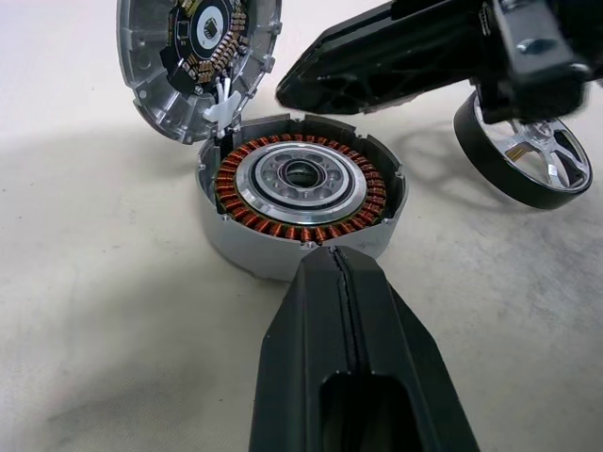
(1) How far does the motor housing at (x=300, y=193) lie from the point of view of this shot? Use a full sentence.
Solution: Measured from the camera, the motor housing at (x=300, y=193) is 6.2 inches away.
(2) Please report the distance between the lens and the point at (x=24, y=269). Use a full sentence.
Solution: The range from the camera to the point at (x=24, y=269) is 5.8 inches.
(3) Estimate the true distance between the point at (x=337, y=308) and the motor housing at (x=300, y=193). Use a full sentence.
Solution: The 3D distance between the point at (x=337, y=308) and the motor housing at (x=300, y=193) comes to 3.8 inches.
